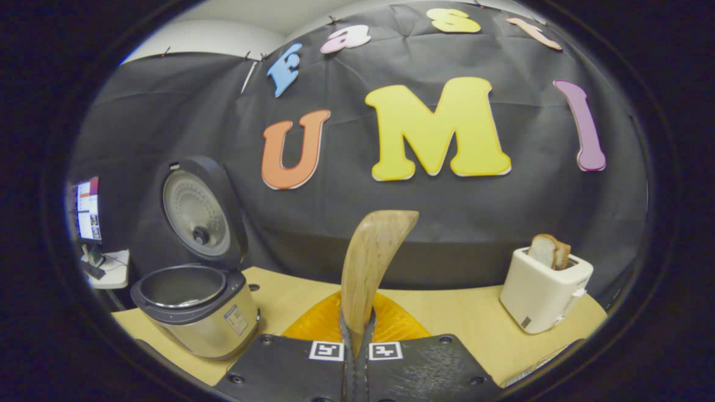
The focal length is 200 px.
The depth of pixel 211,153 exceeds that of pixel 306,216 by 4.8 inches.
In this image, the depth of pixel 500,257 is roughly 17.2 inches.
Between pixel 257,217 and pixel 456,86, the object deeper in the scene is pixel 257,217.
